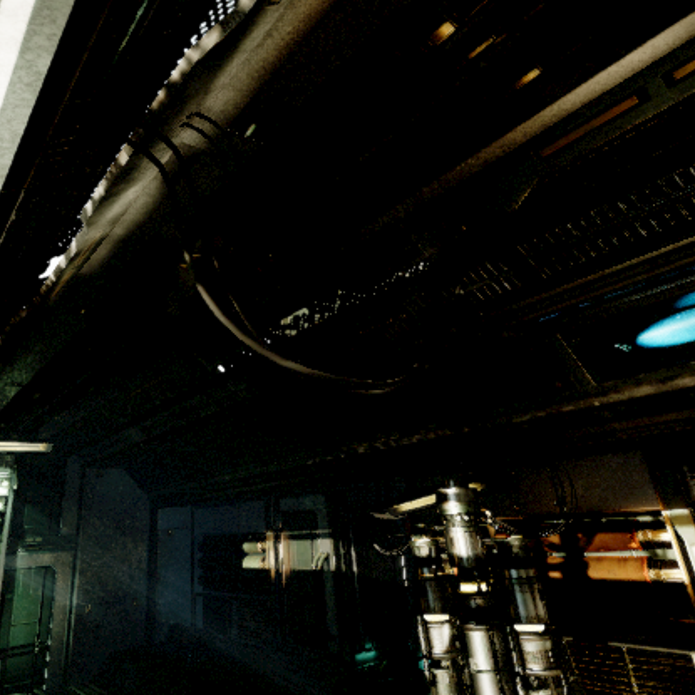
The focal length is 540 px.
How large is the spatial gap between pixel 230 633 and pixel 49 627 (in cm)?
362

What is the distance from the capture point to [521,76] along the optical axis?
9.60ft

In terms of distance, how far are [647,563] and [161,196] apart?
6032mm

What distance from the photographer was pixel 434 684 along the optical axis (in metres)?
6.02

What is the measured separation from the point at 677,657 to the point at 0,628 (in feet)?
36.0

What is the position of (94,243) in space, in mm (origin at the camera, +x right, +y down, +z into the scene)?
(-1945, -797, 3830)

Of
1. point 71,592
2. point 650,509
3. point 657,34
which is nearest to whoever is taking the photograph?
point 657,34

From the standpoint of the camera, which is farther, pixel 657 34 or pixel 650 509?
pixel 650 509

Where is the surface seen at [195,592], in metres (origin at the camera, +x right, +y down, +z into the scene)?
(-3.61, 5.56, 12.85)

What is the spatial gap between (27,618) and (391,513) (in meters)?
8.03

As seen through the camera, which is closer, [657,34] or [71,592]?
[657,34]

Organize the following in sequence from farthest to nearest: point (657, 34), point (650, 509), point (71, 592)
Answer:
point (71, 592) → point (650, 509) → point (657, 34)

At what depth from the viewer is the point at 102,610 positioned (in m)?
11.6

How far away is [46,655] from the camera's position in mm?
10735

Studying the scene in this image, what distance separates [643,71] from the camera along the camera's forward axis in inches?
116

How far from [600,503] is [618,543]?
0.41m

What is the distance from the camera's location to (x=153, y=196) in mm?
3451

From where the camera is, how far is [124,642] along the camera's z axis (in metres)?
11.8

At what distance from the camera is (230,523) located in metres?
12.1

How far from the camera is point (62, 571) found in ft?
36.8

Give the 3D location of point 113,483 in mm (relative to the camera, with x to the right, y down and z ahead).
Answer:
(-5498, 3099, 12346)

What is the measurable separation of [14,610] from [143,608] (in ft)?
8.73
